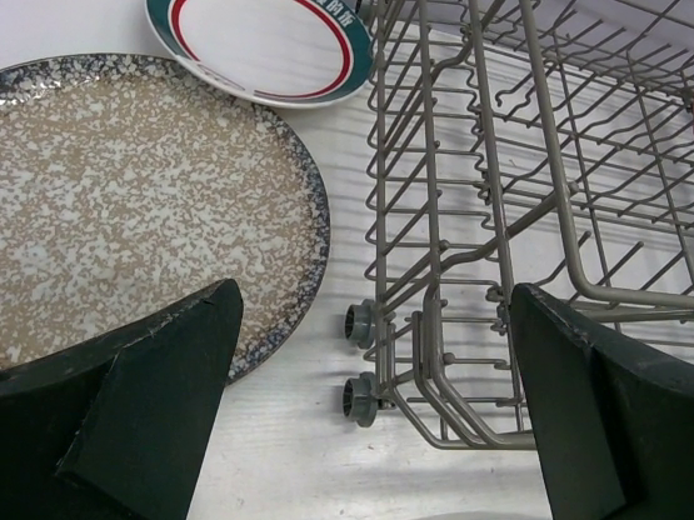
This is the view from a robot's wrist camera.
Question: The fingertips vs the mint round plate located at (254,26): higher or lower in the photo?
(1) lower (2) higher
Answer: (1) lower

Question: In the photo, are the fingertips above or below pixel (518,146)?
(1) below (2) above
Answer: (1) below

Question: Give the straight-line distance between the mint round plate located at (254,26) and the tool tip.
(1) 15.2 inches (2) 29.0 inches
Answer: (1) 15.2 inches

